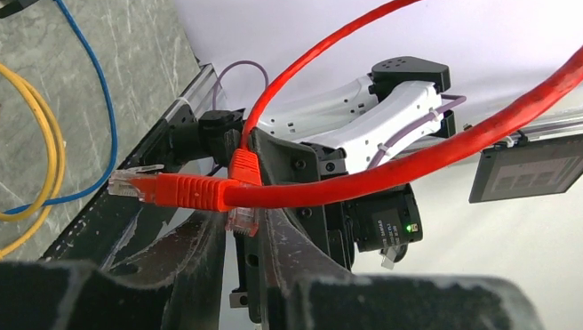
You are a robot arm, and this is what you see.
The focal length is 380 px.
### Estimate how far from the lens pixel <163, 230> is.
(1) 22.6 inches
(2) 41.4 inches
1

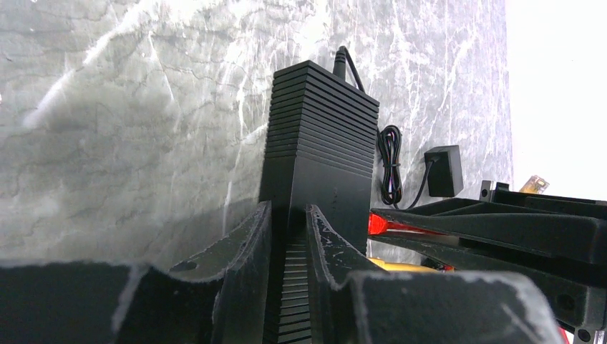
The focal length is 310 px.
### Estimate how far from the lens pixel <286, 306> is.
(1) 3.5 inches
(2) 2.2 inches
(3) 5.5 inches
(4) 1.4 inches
3

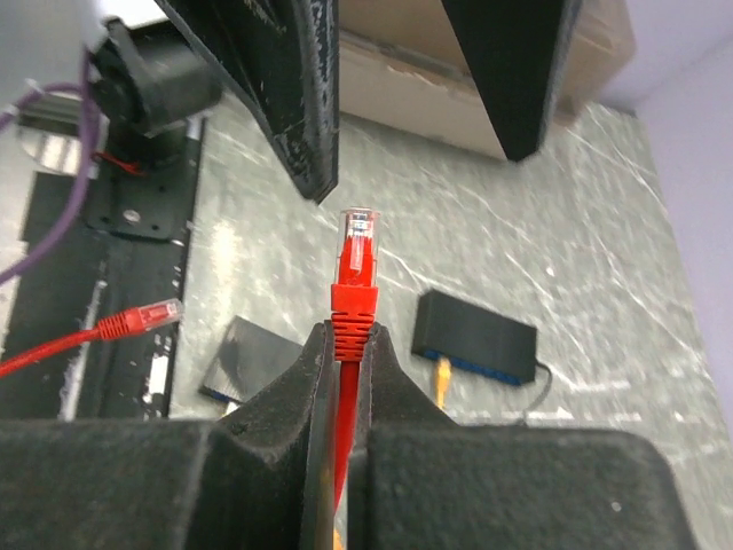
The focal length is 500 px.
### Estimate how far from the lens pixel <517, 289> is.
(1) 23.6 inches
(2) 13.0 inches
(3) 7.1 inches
1

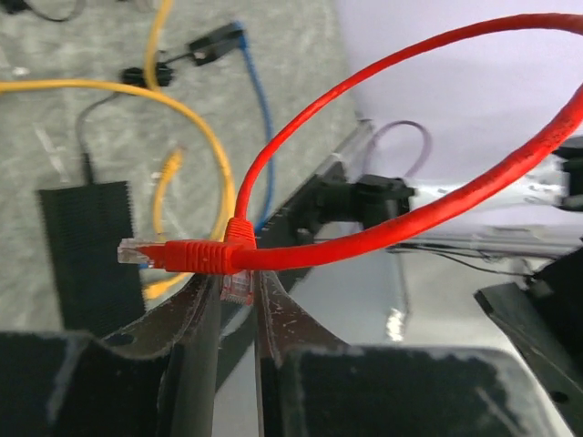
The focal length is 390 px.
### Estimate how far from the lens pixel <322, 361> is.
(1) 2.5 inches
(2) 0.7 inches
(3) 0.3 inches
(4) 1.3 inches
4

